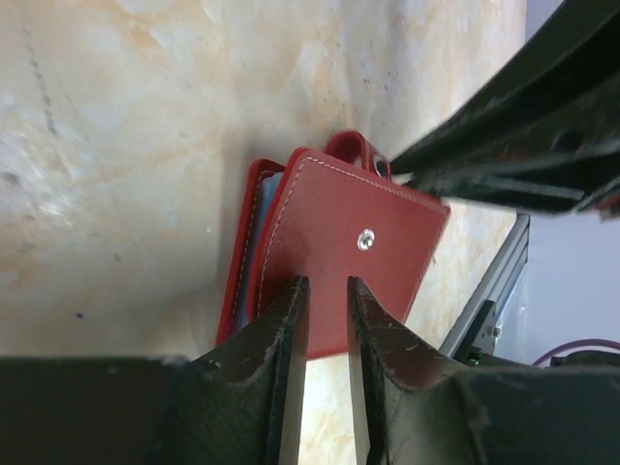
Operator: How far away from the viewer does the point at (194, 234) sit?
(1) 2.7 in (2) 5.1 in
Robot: (2) 5.1 in
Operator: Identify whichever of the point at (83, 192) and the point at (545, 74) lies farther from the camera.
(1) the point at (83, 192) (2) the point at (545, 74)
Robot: (2) the point at (545, 74)
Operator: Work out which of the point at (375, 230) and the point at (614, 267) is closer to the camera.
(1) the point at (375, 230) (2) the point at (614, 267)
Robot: (1) the point at (375, 230)
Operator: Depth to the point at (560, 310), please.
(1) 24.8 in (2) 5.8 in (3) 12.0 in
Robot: (1) 24.8 in
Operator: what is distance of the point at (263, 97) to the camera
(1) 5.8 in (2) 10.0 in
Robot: (1) 5.8 in
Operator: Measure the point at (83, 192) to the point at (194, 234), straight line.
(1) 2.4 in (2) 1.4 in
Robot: (2) 1.4 in
